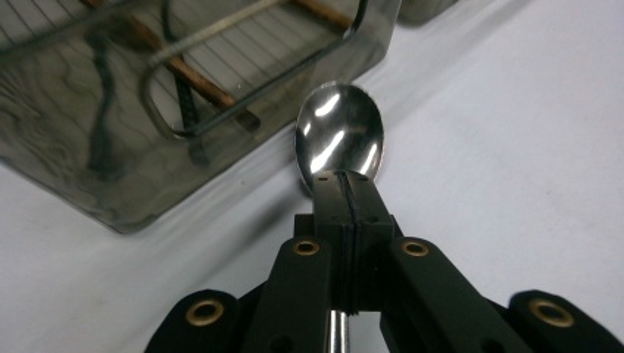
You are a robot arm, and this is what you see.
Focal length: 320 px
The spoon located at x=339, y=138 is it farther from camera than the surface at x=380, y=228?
Yes

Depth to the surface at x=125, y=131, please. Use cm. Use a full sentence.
Along the camera's viewing axis, the surface at x=125, y=131 is 8.2 cm out.

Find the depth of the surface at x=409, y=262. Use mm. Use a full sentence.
Seen from the camera, the surface at x=409, y=262 lies at a depth of 65 mm.

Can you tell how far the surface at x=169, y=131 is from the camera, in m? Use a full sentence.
The camera is separated from the surface at x=169, y=131 by 0.093 m.

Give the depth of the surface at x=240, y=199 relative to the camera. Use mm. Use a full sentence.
Seen from the camera, the surface at x=240, y=199 lies at a depth of 126 mm.

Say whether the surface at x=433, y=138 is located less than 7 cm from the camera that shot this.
No

